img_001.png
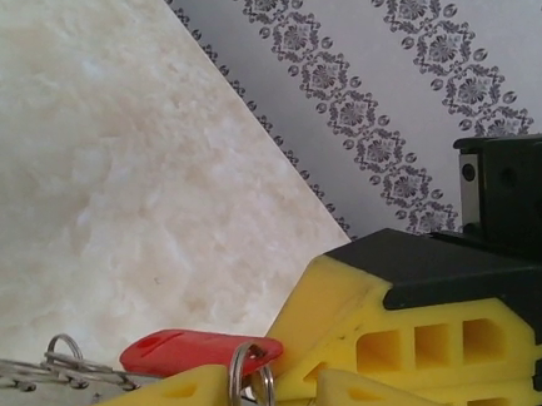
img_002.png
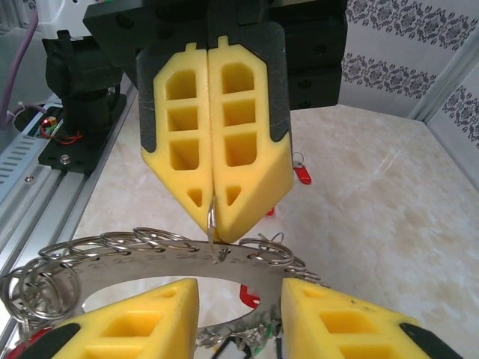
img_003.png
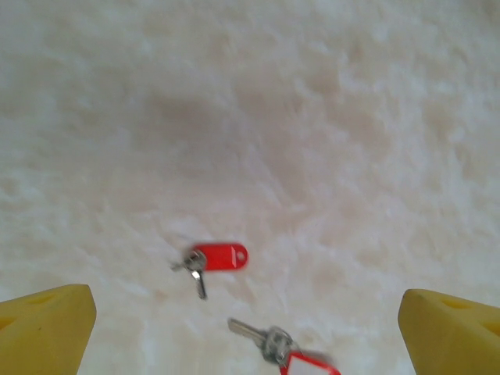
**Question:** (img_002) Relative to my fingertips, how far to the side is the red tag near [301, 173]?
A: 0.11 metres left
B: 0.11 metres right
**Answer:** B

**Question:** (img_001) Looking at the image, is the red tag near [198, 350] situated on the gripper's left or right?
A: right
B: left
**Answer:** B

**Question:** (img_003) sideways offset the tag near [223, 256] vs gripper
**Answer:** 0.02 metres left

